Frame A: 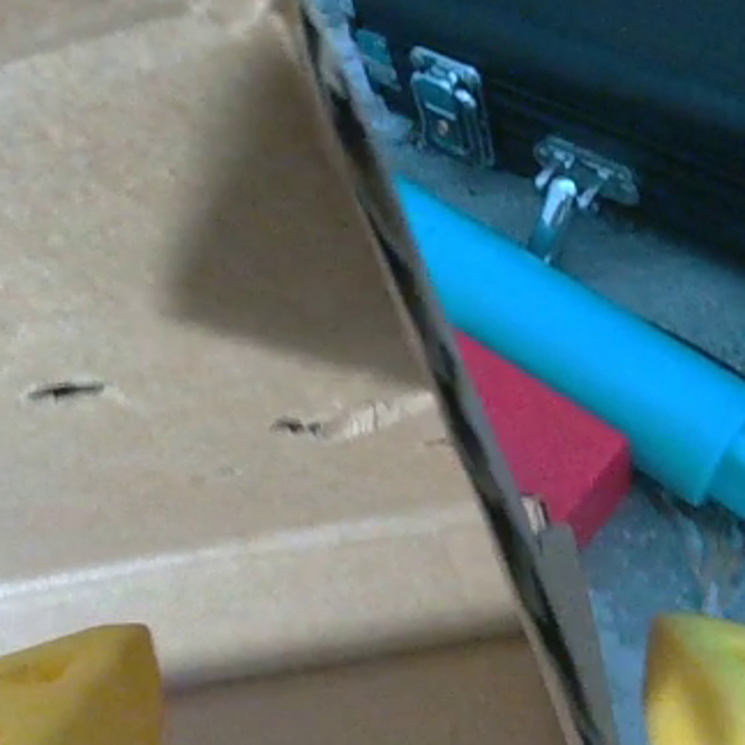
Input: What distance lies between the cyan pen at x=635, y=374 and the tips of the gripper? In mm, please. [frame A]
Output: 138
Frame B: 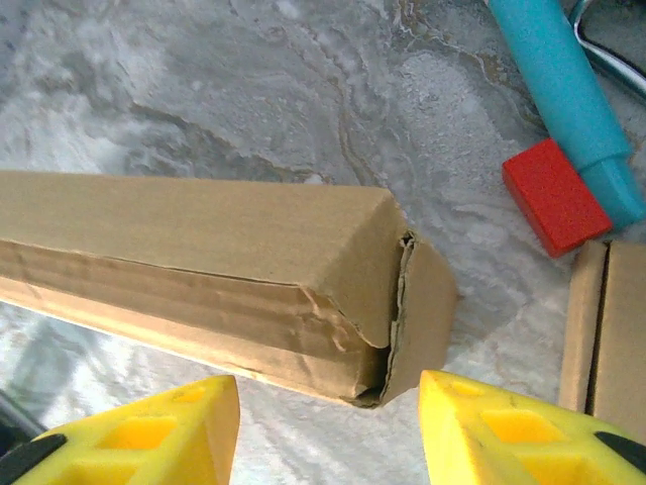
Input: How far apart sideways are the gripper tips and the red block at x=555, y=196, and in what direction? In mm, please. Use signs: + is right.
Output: 127
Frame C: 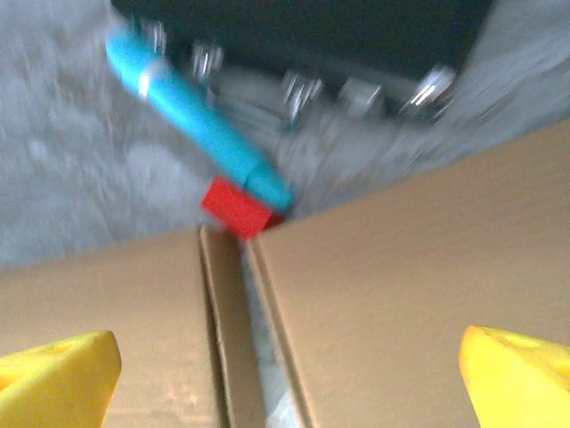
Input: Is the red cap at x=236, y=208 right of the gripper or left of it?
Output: left
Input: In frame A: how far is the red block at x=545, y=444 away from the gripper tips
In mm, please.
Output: 126
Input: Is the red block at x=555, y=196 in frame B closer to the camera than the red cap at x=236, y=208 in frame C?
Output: yes
